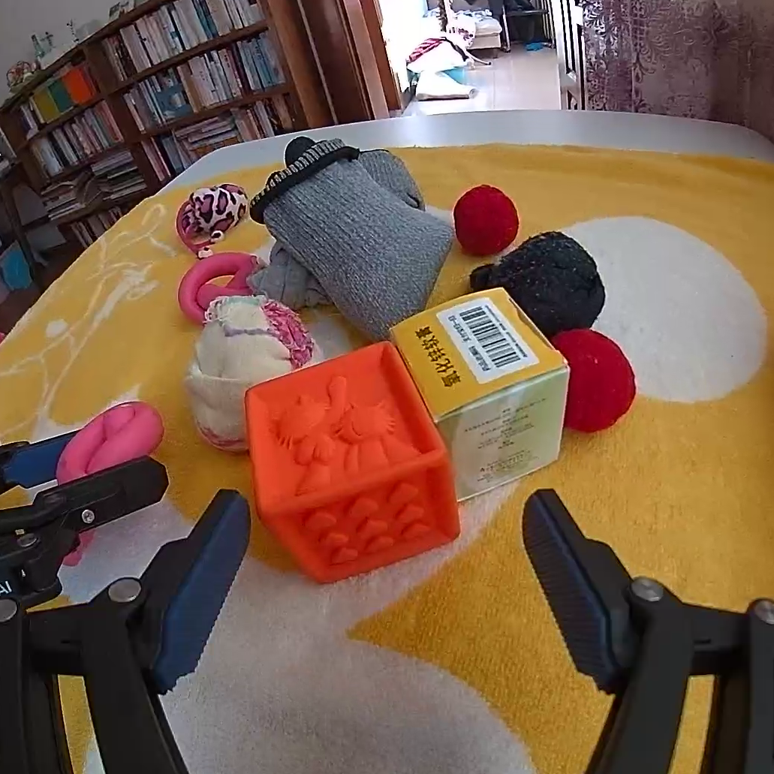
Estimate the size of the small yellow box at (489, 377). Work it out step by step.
Actual size ≈ 6.7 cm
Endpoints: (457, 299), (529, 472)
Size in pixels = √((529 - 457)² + (472 - 299)²) = 187 px
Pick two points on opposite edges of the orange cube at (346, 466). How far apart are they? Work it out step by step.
Actual size ≈ 7.1 cm
Endpoints: (313, 366), (380, 566)
Size in pixels = √((380 - 313)² + (566 - 366)²) = 211 px
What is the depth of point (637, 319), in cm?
20.3
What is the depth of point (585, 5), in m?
0.560
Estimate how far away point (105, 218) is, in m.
1.897
